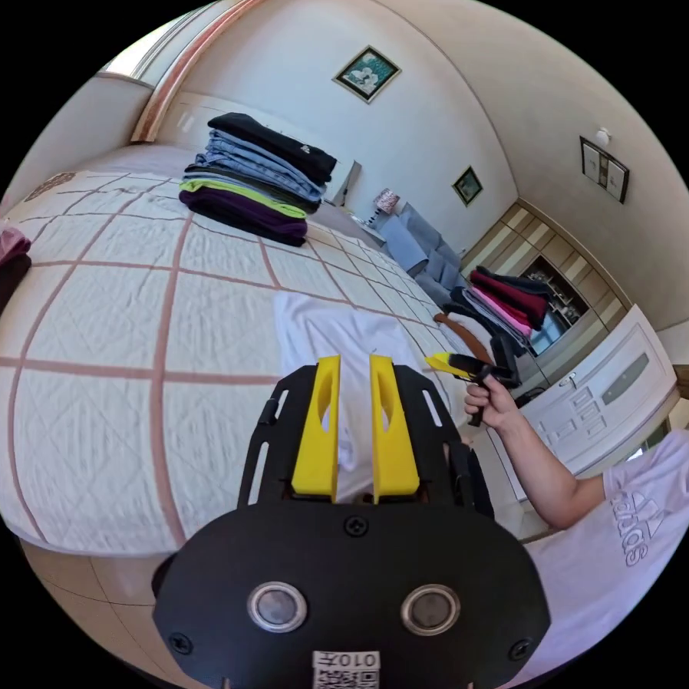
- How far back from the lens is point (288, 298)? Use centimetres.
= 36.8
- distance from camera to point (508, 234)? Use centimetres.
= 297.0
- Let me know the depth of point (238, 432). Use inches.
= 7.2
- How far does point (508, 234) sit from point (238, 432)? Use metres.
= 4.678
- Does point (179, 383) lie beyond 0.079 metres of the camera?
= Yes
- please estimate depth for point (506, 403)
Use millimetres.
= 294
